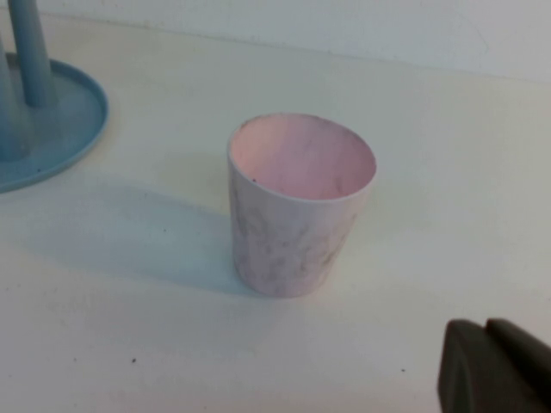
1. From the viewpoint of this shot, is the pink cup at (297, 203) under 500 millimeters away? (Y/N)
Y
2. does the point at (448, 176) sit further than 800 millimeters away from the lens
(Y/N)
N
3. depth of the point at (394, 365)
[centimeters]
Estimated at 27.8 centimeters.
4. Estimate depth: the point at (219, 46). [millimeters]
The point at (219, 46) sits about 556 millimeters away.
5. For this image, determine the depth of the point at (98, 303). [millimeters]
284 millimeters or so.
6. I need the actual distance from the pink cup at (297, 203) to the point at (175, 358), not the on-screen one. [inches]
4.0 inches or so.
